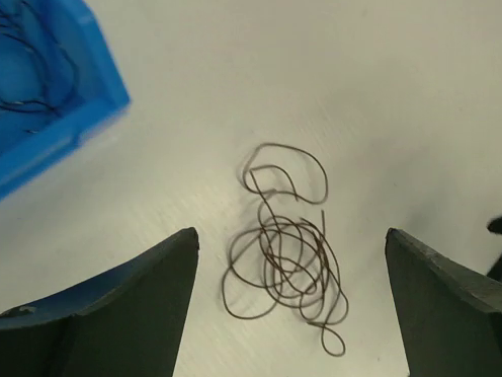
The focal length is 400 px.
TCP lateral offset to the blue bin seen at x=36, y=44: left 181 mm
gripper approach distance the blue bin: 174 mm
